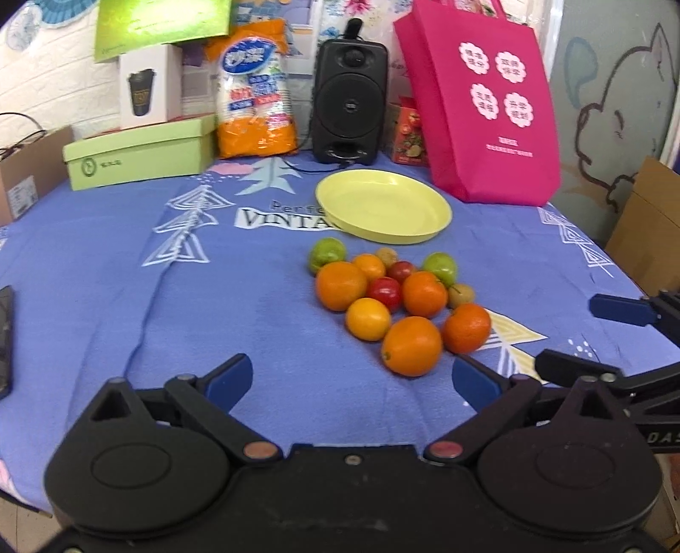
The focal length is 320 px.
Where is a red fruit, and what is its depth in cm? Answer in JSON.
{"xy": [386, 289], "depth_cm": 26.5}
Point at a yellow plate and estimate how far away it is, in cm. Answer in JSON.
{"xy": [378, 206], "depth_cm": 43.4}
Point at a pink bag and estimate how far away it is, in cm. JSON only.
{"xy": [475, 69], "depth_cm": 46.1}
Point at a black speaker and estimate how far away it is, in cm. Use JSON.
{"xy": [350, 81], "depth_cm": 45.6}
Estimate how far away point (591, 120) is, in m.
0.67
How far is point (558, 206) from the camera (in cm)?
86.5
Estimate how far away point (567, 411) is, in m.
0.07
